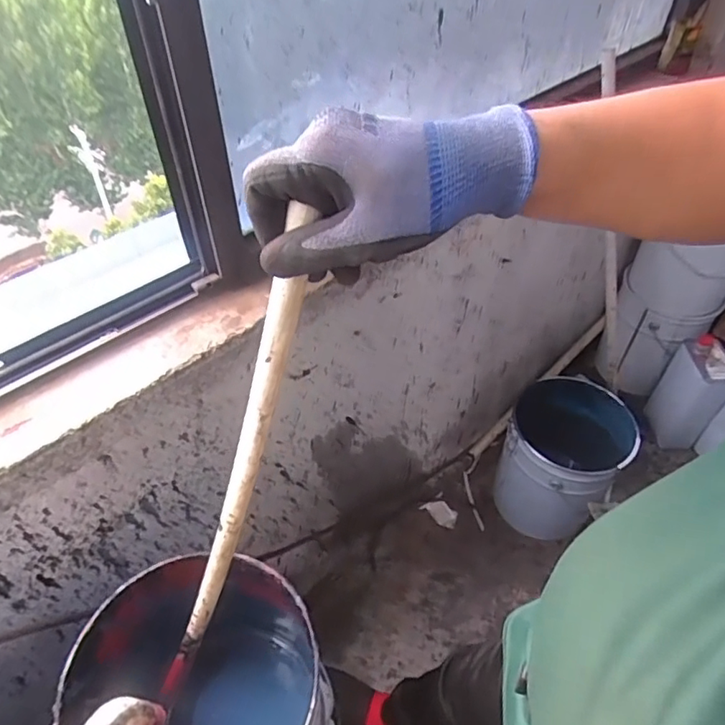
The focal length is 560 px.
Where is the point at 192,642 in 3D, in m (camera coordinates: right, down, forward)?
(-0.195, 0.322, 0.638)

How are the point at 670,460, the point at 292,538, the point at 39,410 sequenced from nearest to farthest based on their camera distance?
the point at 39,410 < the point at 292,538 < the point at 670,460

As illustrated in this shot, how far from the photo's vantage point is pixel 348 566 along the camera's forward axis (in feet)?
4.67

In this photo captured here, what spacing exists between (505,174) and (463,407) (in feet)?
4.05

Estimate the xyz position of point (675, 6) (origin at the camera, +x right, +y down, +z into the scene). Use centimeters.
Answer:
(72.7, -82.7, 129.1)

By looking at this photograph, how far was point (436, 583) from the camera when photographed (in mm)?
1431

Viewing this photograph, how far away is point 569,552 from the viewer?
408 mm

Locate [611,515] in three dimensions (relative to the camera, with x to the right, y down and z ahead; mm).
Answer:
(187, 115, 415)

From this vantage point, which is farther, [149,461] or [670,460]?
[670,460]

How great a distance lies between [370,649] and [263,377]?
114.9 cm

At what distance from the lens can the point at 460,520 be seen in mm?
1550

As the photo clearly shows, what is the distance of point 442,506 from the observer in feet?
5.15

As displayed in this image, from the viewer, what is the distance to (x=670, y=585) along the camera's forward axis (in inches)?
11.44

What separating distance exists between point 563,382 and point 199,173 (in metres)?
1.09

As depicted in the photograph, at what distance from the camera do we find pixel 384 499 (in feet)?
4.78

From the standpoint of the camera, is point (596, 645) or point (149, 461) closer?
point (596, 645)

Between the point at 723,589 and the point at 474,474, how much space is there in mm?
1402

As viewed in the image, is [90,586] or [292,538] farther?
[292,538]

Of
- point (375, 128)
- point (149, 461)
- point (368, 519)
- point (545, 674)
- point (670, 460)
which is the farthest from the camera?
point (670, 460)

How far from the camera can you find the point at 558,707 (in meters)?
0.34

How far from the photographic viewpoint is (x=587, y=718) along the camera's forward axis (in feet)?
1.01

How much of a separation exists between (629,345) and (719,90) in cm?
151.2

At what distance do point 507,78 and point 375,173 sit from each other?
91.8cm
